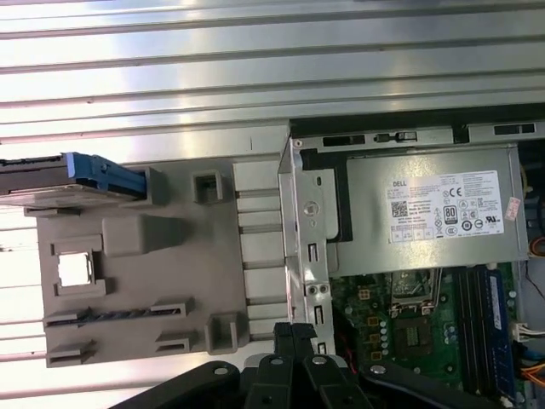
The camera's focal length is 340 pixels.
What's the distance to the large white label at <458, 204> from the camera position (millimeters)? 223 millimeters
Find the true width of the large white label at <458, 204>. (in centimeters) 4.2 centimeters
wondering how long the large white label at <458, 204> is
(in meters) 0.077 meters
